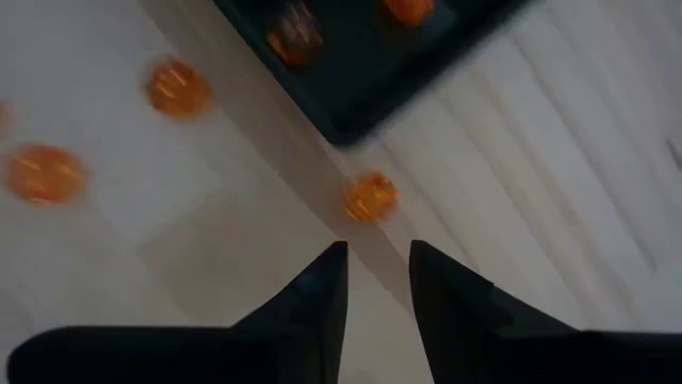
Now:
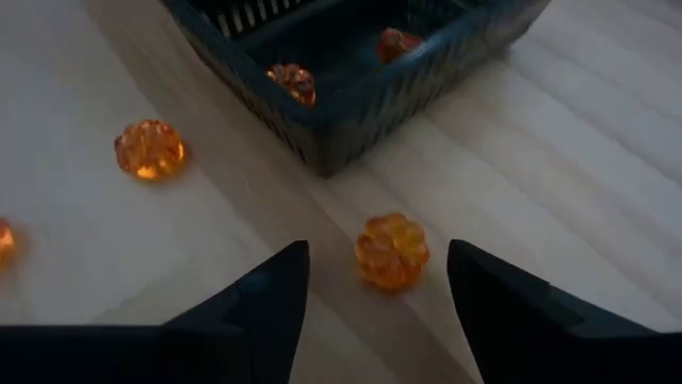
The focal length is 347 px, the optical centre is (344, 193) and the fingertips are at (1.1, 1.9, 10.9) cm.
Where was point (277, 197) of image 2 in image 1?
[291, 142]
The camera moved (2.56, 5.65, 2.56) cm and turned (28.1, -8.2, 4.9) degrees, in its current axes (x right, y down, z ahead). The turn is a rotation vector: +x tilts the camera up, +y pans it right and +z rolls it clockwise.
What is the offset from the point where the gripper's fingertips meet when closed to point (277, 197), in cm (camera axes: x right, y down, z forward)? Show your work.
Match in image 1: (291, 142)
Lens distortion: small
Without the rotation = (291, 142) rotated by (-28.1, 8.2, -4.9) degrees = (344, 320)
Shift in y = 320 − 197 = 123 px
Pixels from centre = 320 − 193 = 127 px
Depth = (focal length × move down − pixels from centre × move ahead) ÷ shift = (347 × 5.65 − 127 × 2.56) ÷ 123 = (1960.55 − 325.12) ÷ 123 = 1635.43 ÷ 123 = 13.3 cm
Right of the camera = (x − centre x) × depth ÷ focal length = (277 − 344) × 13.3 ÷ 347 = -2.6 cm
Down from the camera = (y − centre y) × depth ÷ focal length = (197 − 193) × 13.3 ÷ 347 = 0.2 cm
From the fingertips = (right, down, depth) − fingertips = (-2.6, 0.2, 13.3) − (1.1, 1.9, 10.9) = (-3.7, -1.7, 2.4) cm
Would closing now pinch that exact spot? no
